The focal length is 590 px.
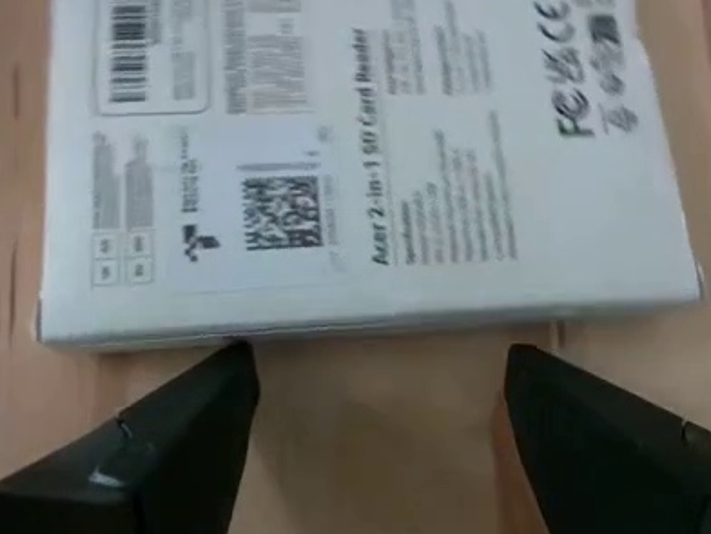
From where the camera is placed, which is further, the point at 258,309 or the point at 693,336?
the point at 693,336

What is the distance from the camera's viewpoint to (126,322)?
9.1 centimetres

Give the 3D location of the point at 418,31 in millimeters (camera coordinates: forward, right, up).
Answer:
(108, 11, 43)

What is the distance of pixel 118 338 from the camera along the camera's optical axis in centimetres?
9.1

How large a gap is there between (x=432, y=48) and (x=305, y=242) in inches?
1.70

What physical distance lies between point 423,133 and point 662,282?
4.8 centimetres

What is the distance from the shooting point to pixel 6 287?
0.343 ft

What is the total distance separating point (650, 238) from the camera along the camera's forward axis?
0.101 m

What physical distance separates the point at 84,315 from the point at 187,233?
0.067 feet

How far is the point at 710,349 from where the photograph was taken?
11.6 centimetres

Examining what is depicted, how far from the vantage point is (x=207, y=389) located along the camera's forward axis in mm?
84

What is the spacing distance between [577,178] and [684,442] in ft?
0.162

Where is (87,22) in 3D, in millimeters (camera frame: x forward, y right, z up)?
(101, -47, 43)

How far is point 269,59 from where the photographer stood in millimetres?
103

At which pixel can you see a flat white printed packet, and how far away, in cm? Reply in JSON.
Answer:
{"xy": [361, 142], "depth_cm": 10.3}

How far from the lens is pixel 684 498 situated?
0.061m
